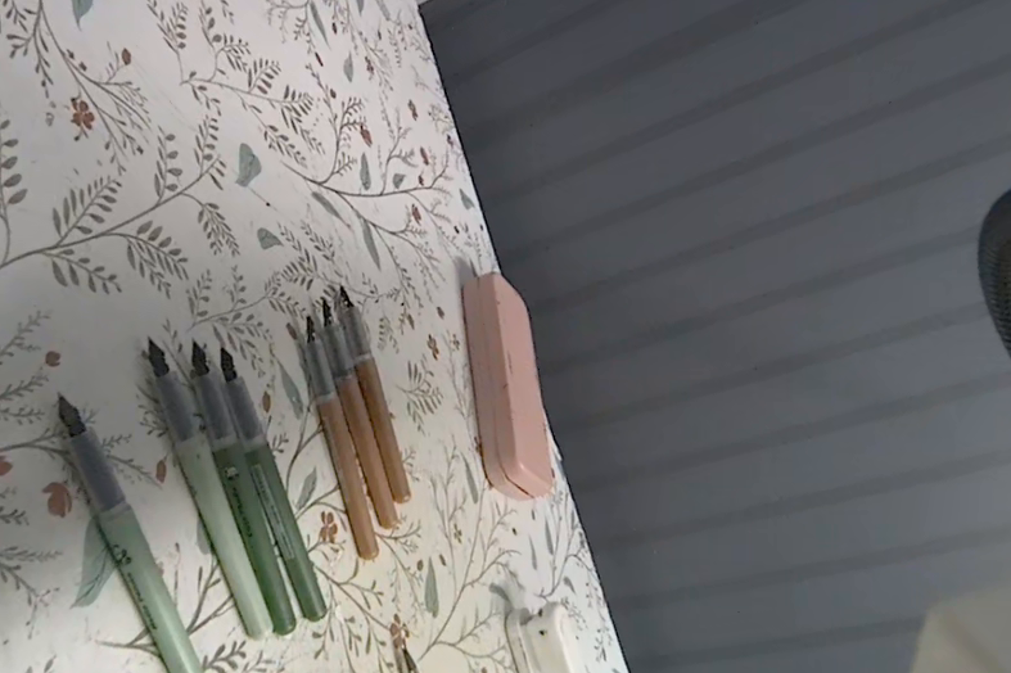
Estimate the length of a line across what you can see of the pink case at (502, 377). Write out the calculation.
Real span ≈ 16.6 cm
Opposite edges: (484, 273), (524, 497)
Span in the image = √((524 - 484)² + (497 - 273)²) = 228 px
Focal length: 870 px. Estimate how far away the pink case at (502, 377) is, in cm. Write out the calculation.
Distance = focal length · real span / span in the image = 870 · 16.6 / 228 = 63.3 cm
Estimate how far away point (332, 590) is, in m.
0.41
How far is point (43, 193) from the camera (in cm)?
32.6
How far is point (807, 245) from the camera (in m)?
0.75
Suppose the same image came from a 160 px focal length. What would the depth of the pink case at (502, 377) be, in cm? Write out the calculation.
Distance = focal length · real span / span in the image = 160 · 16.6 / 228 = 11.6 cm
